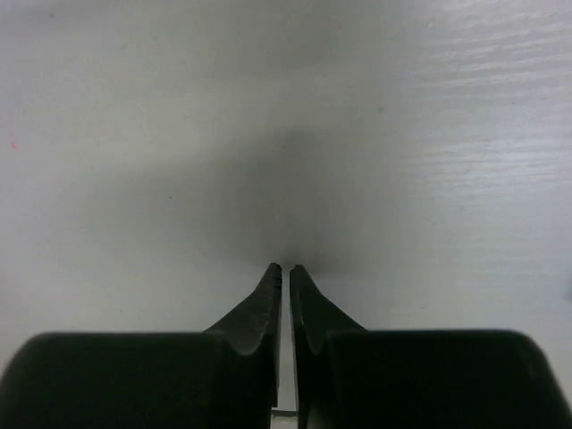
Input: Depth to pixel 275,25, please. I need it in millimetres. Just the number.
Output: 104
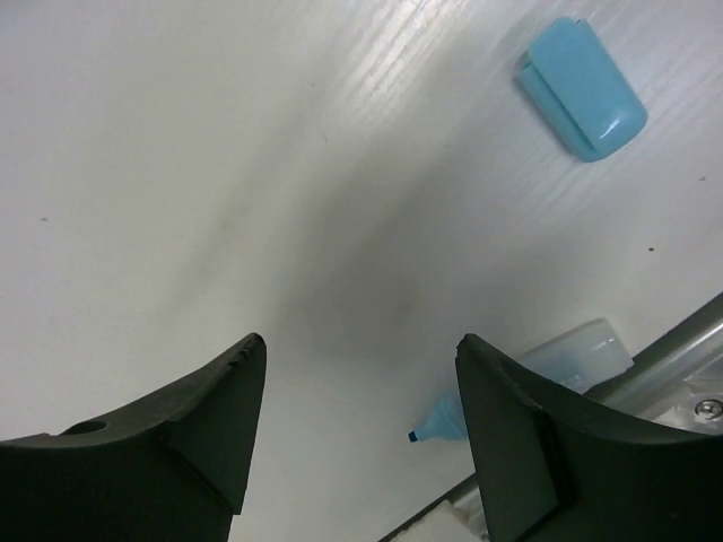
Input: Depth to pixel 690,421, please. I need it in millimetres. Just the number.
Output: 163
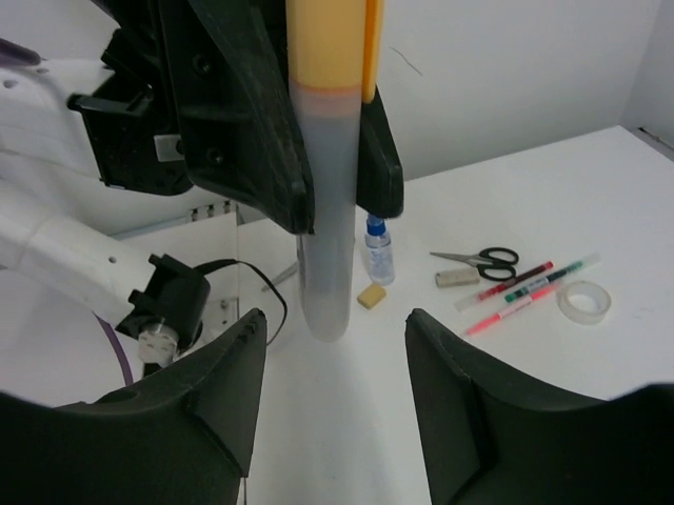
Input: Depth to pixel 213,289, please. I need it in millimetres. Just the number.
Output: 592
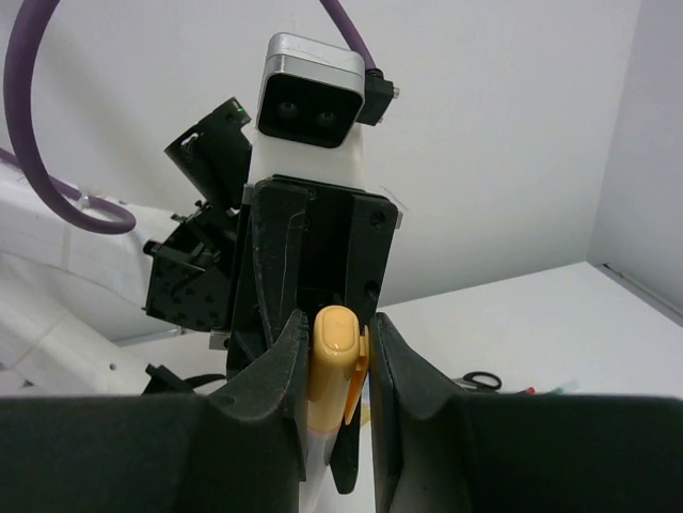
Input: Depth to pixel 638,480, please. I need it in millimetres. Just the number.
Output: 30
